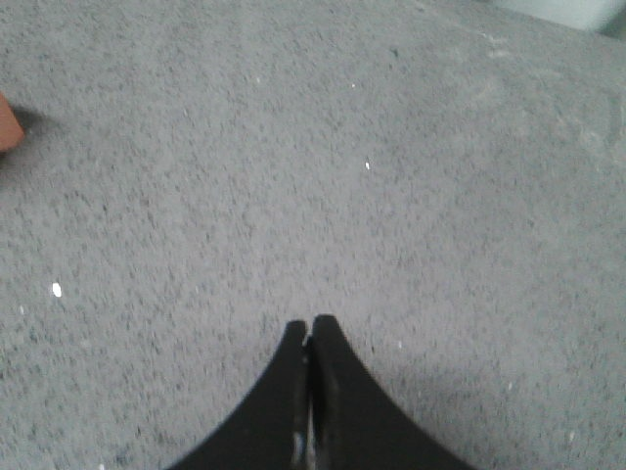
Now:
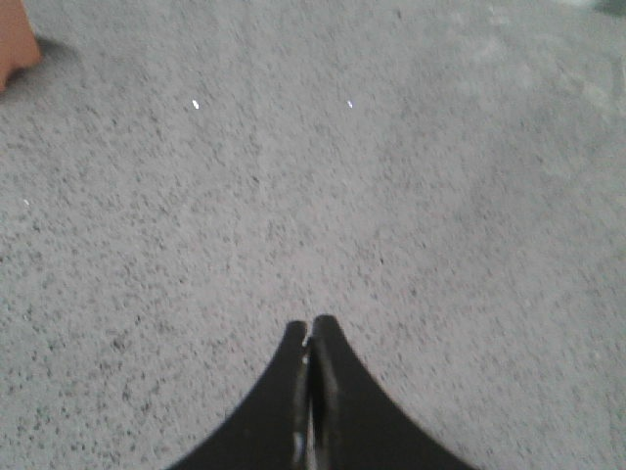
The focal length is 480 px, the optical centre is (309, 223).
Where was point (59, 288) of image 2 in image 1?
[61, 415]
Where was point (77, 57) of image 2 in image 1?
[62, 131]
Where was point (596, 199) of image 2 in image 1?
[585, 270]
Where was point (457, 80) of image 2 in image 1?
[453, 134]
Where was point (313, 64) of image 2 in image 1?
[306, 122]
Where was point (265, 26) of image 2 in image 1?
[256, 78]
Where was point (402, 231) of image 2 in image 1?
[395, 322]
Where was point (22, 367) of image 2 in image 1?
out of view
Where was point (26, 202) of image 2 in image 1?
[22, 315]
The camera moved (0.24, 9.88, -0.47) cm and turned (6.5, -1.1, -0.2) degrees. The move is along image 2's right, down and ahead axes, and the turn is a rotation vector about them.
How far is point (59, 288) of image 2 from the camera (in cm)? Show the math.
In image 1: (61, 415)
Lens distortion: small
With the camera's turn undone = (61, 415) rotated by (-6.5, 1.1, 0.2) degrees = (59, 478)
Shift in y = 478 − 288 = 190 px
Pixels from centre = 478 − 223 = 255 px
Depth = (focal length × move down − pixels from centre × move ahead) ÷ shift = (480 × 9.88 − 255 × (-0.47)) ÷ 190 = (4742.4 − (-119.85)) ÷ 190 = 4862.25 ÷ 190 = 25.6 cm
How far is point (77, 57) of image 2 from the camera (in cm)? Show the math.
In image 1: (62, 131)
Lens distortion: small
With the camera's turn undone = (62, 131) rotated by (-6.5, 1.1, 0.2) degrees = (77, 186)
Shift in y = 186 − 57 = 129 px
Pixels from centre = 186 − 223 = -37 px
Depth = (focal length × move down − pixels from centre × move ahead) ÷ shift = (480 × 9.88 − (-37) × (-0.47)) ÷ 129 = (4742.4 − 17.39) ÷ 129 = 4725.01 ÷ 129 = 36.6 cm
